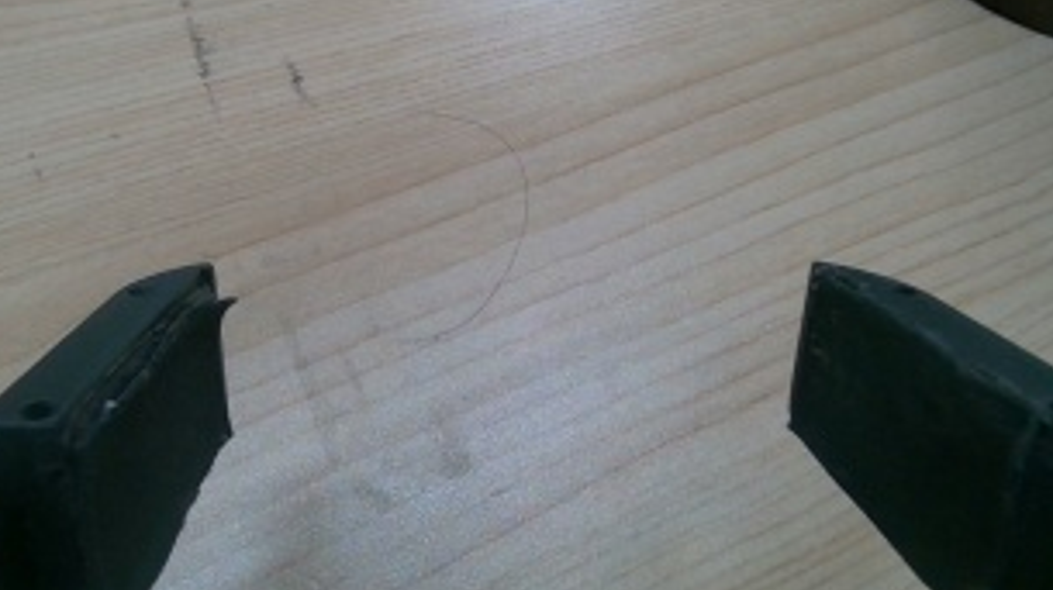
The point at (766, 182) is 0.0 cm above the work surface.
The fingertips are 3.7 cm off the work surface.
